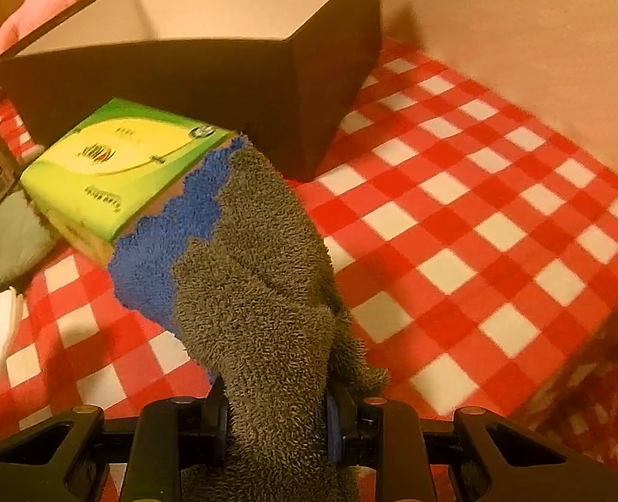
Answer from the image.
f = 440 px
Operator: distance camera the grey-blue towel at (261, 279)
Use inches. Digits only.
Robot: 5.3
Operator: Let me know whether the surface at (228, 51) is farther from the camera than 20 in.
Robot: No
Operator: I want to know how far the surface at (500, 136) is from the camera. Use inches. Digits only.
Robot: 14.3
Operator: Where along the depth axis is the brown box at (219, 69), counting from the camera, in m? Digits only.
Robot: 0.280
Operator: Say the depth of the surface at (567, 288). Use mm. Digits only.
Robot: 258
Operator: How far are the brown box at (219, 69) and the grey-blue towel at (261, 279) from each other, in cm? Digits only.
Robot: 20.1
